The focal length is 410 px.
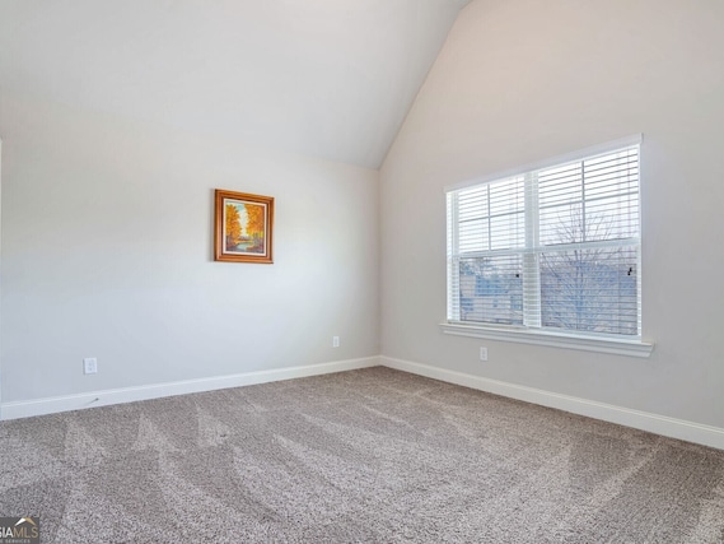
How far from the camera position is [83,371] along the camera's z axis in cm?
325

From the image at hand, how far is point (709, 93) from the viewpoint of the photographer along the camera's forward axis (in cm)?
244

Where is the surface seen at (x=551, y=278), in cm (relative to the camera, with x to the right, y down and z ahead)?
(154, 5, 327)

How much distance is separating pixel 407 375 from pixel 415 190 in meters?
2.02

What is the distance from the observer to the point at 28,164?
3072 millimetres

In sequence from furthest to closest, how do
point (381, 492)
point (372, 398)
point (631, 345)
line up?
point (372, 398), point (631, 345), point (381, 492)

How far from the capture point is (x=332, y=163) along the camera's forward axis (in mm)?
4656

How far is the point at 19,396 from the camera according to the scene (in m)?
3.02

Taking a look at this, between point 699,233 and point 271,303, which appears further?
point 271,303

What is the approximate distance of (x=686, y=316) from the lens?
252 centimetres

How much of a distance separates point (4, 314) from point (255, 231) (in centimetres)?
201

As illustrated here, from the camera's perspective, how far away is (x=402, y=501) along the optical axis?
185 cm

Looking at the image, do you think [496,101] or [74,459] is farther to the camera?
[496,101]

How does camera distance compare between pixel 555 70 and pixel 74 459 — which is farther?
pixel 555 70

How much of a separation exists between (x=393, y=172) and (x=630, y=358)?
307cm

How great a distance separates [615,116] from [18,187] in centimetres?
436

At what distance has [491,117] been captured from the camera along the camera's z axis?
367 centimetres

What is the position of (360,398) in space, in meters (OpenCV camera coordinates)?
(-0.01, 1.10, 3.55)

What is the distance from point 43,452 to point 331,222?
10.4ft

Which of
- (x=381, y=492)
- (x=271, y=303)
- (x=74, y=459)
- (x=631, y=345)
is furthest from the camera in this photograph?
(x=271, y=303)

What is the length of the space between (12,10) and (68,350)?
94.3 inches

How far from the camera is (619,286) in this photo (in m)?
2.86

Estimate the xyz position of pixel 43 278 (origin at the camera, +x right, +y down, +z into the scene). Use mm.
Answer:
(-2414, 47, 3108)
